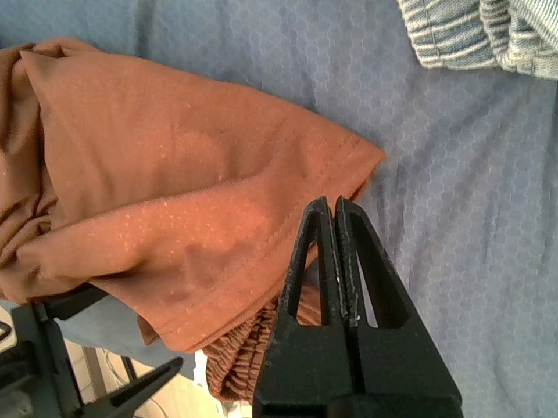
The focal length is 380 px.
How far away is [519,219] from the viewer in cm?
18.9

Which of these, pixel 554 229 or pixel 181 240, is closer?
pixel 554 229

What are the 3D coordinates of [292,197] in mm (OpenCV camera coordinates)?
(7, -7, 207)

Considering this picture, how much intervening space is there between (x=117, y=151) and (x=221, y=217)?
0.095 meters

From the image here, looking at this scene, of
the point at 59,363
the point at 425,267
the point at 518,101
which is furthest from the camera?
the point at 59,363

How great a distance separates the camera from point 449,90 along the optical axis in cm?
18.9

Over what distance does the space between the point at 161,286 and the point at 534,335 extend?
0.747 feet

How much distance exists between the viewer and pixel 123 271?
0.879ft

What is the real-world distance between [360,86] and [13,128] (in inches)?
9.97

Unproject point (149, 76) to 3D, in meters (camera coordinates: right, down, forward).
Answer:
(-0.079, -0.080, 0.232)

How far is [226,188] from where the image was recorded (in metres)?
0.214

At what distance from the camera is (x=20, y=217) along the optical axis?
0.304 metres

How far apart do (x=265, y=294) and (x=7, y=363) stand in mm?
187

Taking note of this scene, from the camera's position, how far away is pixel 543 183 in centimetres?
18.0

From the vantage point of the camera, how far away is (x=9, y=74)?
276mm

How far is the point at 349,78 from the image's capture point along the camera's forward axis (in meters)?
0.210

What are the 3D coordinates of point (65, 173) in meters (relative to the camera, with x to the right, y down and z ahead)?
(-0.154, -0.025, 0.279)

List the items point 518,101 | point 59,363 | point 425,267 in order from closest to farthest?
point 518,101 → point 425,267 → point 59,363

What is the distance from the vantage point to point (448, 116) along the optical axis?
0.629 ft

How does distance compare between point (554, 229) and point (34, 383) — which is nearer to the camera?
point (554, 229)

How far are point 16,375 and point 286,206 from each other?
0.714 feet

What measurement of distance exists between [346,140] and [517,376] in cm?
17.3
